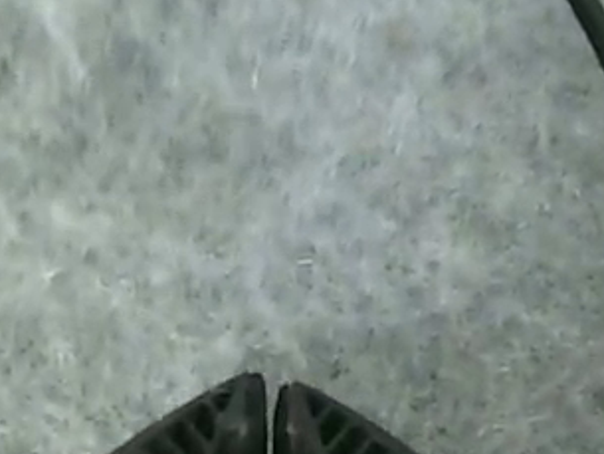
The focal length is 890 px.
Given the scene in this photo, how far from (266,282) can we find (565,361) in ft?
0.19

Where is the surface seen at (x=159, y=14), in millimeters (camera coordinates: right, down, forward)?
(-25, -37, 157)

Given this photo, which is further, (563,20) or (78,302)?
(563,20)

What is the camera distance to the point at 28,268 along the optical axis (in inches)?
5.83

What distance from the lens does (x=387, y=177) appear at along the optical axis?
0.16 m

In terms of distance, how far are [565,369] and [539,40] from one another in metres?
0.06

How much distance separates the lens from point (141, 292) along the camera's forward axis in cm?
15.0

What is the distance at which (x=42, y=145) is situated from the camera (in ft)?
0.50

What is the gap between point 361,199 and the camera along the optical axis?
15.9cm

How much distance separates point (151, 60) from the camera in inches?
6.14

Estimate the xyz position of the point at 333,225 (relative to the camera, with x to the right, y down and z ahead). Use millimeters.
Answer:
(6, 0, 157)

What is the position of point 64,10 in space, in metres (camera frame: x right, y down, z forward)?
(-0.040, -0.036, 0.155)

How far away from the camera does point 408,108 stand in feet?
0.53

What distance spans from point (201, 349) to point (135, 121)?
0.132 ft

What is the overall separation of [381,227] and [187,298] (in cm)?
3.6

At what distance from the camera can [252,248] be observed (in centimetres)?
15.4

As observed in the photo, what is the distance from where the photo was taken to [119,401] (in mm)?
148

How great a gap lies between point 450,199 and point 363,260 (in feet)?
0.07

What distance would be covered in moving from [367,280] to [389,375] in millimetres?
17
